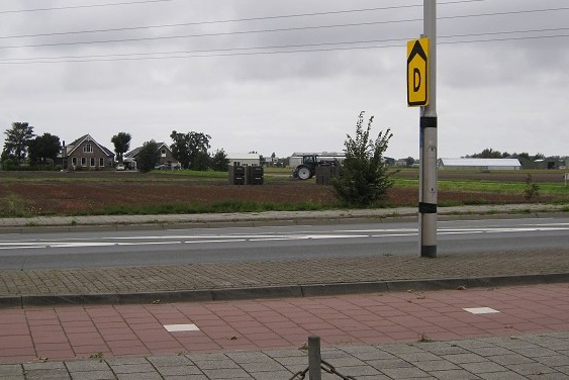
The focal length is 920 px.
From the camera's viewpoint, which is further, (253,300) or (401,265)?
(401,265)

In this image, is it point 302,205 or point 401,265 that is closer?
point 401,265

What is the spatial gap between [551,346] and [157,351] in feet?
11.0

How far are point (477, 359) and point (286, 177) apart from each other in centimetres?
6249

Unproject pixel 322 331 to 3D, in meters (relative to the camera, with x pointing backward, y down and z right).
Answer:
(-8.62, 1.33, 0.36)

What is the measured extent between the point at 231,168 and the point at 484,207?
22942 millimetres

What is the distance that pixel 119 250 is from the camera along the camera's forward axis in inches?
671

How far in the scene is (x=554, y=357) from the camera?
7.47m

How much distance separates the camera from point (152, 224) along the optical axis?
24314 mm

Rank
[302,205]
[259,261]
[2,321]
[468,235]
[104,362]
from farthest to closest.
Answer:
1. [302,205]
2. [468,235]
3. [259,261]
4. [2,321]
5. [104,362]

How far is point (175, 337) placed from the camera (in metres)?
8.34

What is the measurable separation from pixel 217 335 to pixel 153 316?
3.59 ft

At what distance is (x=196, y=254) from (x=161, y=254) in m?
0.64

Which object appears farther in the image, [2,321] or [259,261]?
[259,261]

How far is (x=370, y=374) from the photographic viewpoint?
22.5ft

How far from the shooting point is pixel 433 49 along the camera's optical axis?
13.9 m

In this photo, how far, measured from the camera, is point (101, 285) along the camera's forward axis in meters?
10.7

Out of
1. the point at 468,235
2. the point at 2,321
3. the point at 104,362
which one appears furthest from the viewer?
the point at 468,235

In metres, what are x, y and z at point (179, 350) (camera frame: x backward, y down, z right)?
(-7.80, 1.36, -0.89)

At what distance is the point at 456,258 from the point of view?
13.8m

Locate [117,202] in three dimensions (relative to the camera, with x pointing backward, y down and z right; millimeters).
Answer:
(-33958, 468, -6157)

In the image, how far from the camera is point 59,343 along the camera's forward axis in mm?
7960

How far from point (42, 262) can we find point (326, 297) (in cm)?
604
